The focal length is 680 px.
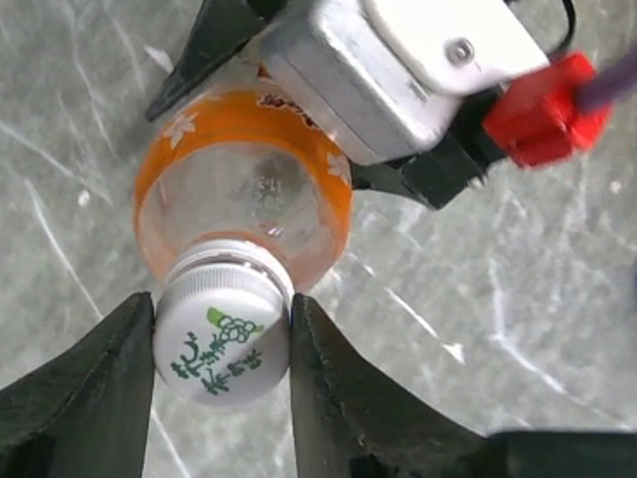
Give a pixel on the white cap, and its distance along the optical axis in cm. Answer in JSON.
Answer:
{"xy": [220, 326], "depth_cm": 13.8}

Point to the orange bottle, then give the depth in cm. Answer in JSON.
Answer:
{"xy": [241, 189], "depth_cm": 17.5}

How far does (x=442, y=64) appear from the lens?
147mm

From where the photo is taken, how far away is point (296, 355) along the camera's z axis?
0.13 metres

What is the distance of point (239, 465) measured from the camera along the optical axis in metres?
0.46

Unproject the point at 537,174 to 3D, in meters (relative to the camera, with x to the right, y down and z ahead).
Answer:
(0.156, -0.047, 0.509)

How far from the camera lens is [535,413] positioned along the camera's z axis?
1.886 feet

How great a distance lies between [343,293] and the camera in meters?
0.46

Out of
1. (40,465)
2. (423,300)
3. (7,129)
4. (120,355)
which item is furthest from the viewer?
(423,300)

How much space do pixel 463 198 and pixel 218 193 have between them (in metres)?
0.33

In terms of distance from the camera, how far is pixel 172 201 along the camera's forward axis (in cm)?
17.7

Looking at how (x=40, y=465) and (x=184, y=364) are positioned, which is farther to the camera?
(x=184, y=364)

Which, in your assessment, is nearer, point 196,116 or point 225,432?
point 196,116

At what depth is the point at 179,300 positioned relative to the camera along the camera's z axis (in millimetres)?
135

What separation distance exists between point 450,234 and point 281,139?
12.92 inches

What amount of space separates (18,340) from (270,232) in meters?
0.26

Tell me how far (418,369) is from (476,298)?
6.8 centimetres

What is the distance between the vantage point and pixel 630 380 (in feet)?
2.02

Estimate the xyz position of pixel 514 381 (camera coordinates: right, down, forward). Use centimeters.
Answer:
(15.3, 11.2, 55.5)
